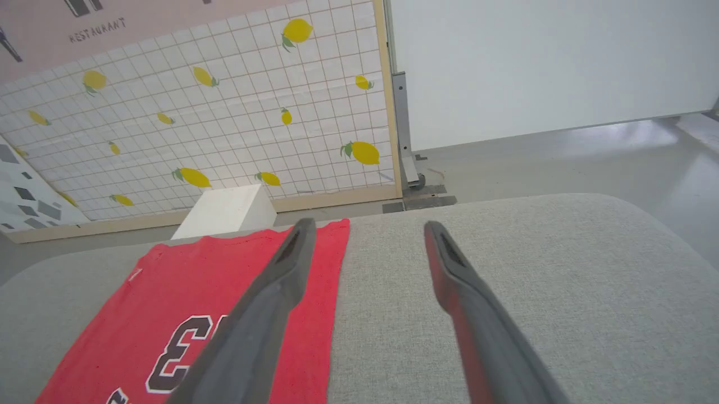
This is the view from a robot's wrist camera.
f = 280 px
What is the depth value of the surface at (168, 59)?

0.692 meters

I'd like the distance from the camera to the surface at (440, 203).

0.913 meters

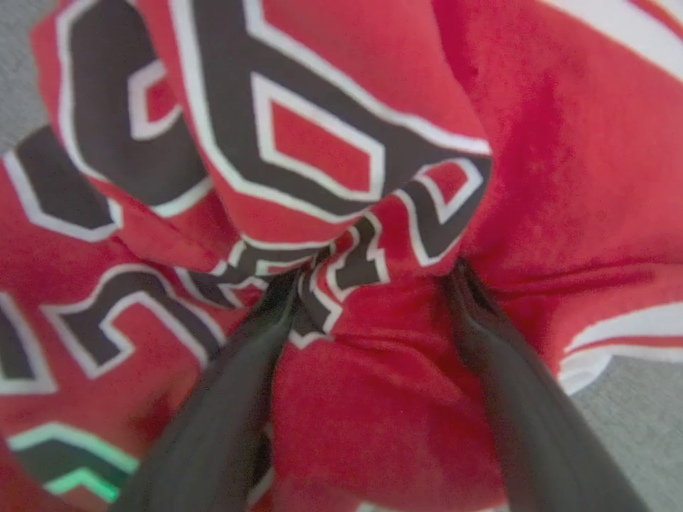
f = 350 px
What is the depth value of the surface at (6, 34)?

0.091 meters

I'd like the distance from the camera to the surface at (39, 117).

0.090 meters

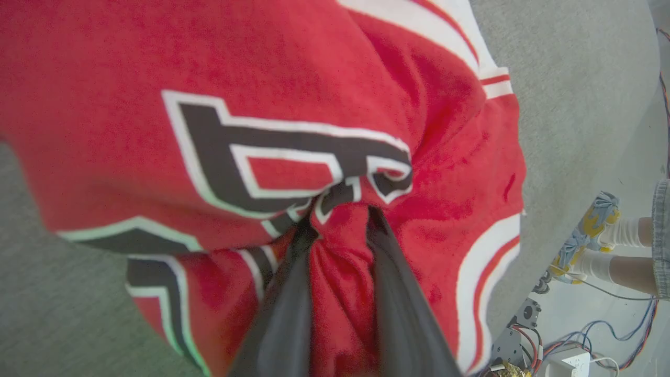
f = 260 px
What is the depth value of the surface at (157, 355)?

0.083 meters

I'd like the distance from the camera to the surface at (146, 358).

0.081 meters

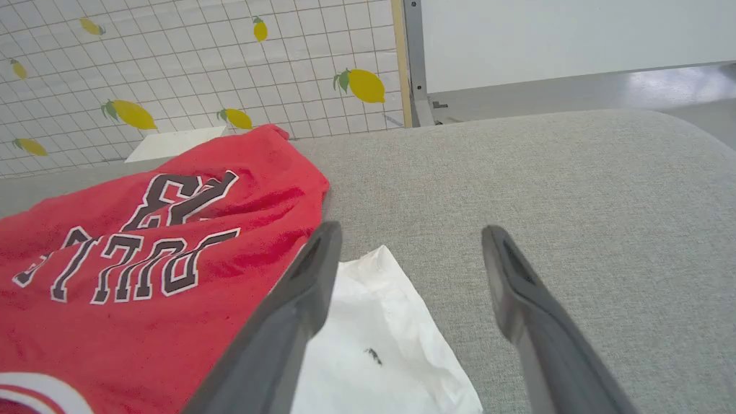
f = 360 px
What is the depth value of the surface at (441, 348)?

0.197 meters

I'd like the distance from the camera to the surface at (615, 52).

0.952 meters

